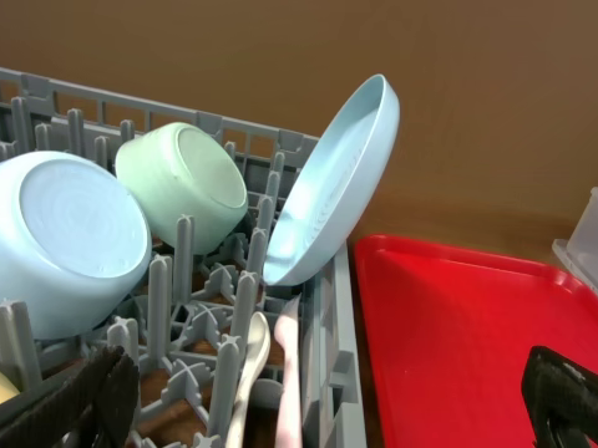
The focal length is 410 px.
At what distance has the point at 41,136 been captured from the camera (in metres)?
0.371

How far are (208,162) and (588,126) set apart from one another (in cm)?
60.9

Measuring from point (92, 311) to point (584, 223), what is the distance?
0.588m

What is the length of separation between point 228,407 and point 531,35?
606mm

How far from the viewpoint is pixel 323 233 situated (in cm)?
24.3

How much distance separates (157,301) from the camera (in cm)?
25.2

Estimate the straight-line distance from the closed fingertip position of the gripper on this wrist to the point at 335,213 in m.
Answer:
0.151

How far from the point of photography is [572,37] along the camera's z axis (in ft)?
1.776

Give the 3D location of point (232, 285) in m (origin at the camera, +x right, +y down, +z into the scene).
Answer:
(-0.053, 0.050, 0.335)

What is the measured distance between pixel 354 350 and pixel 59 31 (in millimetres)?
557

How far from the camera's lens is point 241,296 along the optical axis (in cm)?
24.5

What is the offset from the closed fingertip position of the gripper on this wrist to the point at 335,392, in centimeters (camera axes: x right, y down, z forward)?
(1.2, 5.2, 11.0)

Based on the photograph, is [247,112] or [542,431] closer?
[542,431]

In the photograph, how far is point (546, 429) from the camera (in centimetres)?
8.1

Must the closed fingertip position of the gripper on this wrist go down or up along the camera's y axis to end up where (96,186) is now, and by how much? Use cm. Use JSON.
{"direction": "up", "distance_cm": 5.8}

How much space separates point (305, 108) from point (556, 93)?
38.2cm

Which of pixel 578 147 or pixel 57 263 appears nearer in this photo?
pixel 57 263

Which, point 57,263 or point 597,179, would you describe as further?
point 597,179

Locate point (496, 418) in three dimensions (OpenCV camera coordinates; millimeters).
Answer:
(152, 150, 296)

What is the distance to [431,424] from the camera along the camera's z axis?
0.283 m

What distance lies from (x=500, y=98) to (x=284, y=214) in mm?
406

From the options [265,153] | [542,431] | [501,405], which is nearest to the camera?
[542,431]

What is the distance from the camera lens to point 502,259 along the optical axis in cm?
48.2

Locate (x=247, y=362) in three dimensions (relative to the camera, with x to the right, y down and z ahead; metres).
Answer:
(-0.032, 0.087, 0.256)

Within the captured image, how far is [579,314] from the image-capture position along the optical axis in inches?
17.13

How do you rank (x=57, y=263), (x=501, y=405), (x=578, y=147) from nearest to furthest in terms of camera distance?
1. (x=57, y=263)
2. (x=501, y=405)
3. (x=578, y=147)

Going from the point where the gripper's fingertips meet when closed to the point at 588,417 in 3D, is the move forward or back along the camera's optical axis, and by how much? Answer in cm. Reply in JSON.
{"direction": "back", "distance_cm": 2.8}
